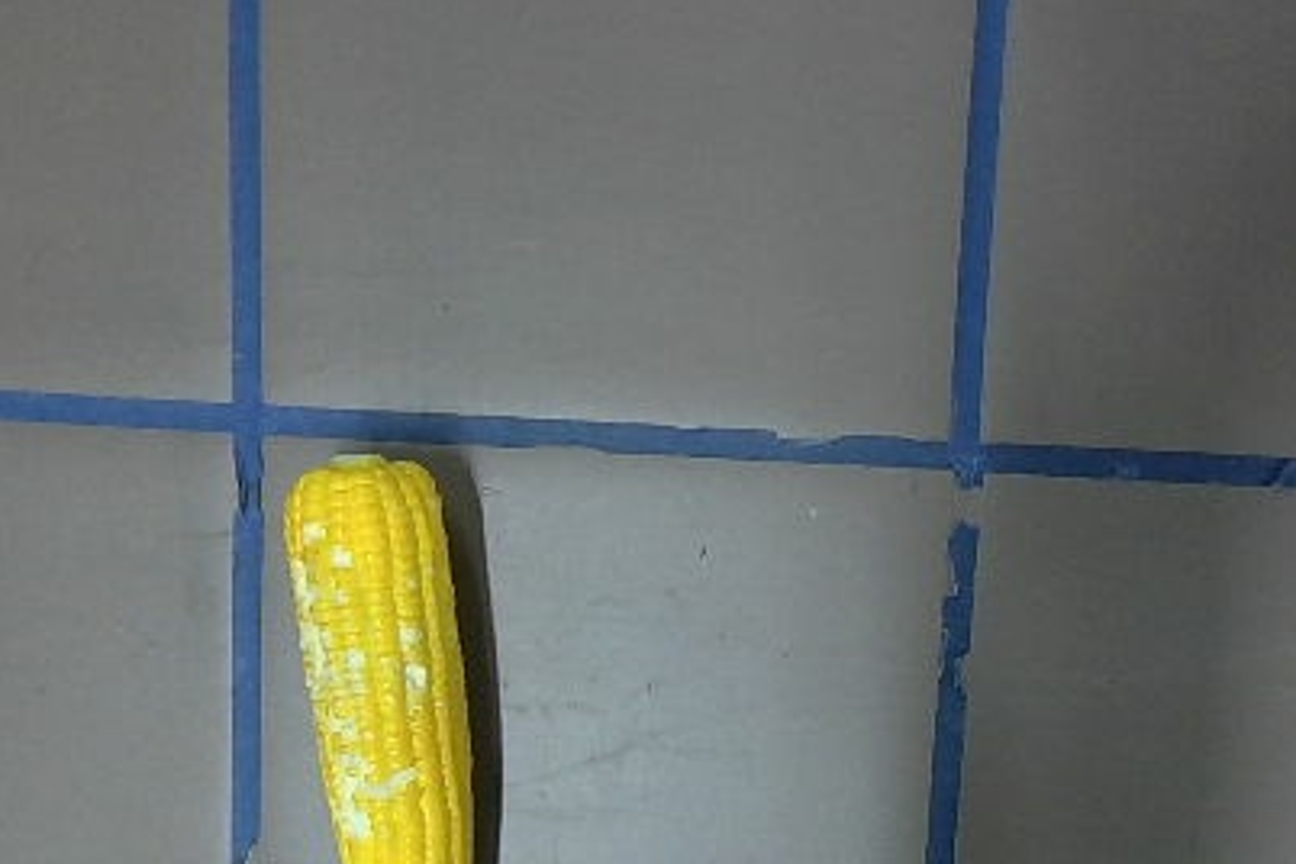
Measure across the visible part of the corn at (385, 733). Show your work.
Actual span ≈ 4.4 cm
Edges: (320, 743), (464, 723)
Span in the image = √((464 − 320)² + (743 − 723)²) = 145 px
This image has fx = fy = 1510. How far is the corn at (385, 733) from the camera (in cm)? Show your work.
Distance = focal length × actual span ÷ span in the image = 1510 × 4.4 ÷ 145 = 45.8 cm
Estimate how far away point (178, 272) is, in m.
0.483
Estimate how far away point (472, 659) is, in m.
0.502
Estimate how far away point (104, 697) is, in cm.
50.8
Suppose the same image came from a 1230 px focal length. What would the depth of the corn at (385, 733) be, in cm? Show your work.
Distance = focal length × actual span ÷ span in the image = 1230 × 4.4 ÷ 145 = 37.3 cm
